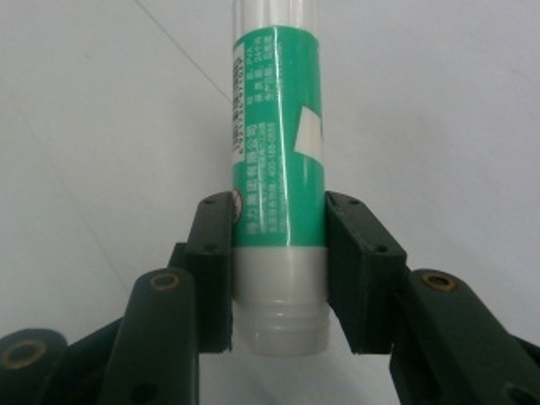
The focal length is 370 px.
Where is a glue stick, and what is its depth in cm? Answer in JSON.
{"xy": [277, 151], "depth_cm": 7.9}
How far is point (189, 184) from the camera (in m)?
0.173
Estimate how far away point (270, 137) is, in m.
0.079
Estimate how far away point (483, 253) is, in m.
0.146
